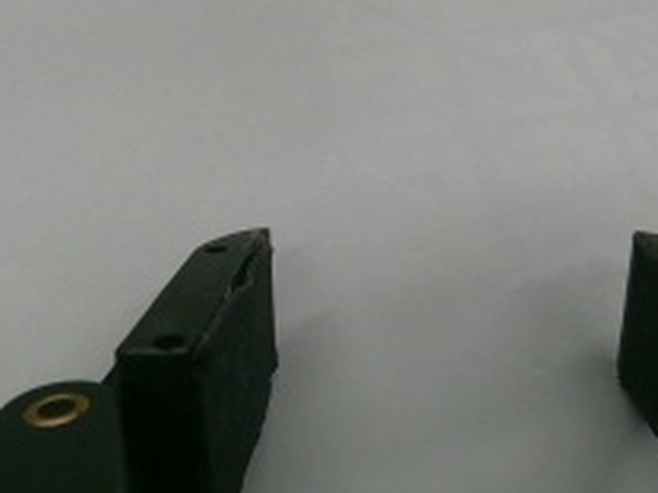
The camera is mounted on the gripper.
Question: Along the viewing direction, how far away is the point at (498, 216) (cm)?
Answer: Around 12 cm.

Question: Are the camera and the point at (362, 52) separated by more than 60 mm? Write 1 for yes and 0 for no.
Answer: 1

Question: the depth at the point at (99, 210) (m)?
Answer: It's 0.13 m away.

